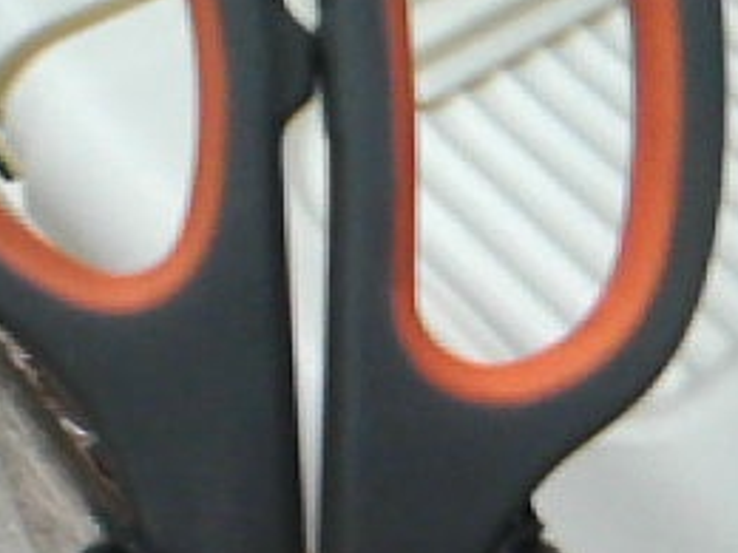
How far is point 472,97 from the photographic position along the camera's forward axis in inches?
10.15

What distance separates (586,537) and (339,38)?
11.6cm

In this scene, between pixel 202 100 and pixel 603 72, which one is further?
pixel 603 72

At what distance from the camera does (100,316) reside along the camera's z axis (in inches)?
4.21

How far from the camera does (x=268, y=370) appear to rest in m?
0.109

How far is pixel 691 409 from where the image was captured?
0.224 metres

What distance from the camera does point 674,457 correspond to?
0.712 ft

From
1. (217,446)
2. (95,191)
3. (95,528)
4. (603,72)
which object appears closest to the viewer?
(217,446)

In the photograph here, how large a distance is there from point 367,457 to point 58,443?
0.251 meters

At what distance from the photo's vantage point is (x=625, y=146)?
0.258 m

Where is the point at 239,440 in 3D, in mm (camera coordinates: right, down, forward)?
(-10, 13, 109)

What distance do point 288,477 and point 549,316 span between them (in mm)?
126

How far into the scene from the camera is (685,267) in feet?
0.372

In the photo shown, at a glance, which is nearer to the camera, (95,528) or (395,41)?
(395,41)

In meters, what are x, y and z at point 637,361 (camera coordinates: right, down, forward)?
(0.022, 0.007, 0.113)

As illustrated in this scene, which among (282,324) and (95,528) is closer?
(282,324)

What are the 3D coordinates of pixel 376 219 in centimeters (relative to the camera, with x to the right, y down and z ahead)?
(0.1, -0.5, 11.0)

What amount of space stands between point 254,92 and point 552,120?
157 millimetres

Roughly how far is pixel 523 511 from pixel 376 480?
0.013 m

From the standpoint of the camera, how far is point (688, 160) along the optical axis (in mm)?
113

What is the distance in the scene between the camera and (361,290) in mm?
110

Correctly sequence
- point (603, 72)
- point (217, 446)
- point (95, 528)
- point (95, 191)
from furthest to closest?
1. point (95, 528)
2. point (603, 72)
3. point (95, 191)
4. point (217, 446)

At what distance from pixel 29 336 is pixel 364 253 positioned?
0.027 meters
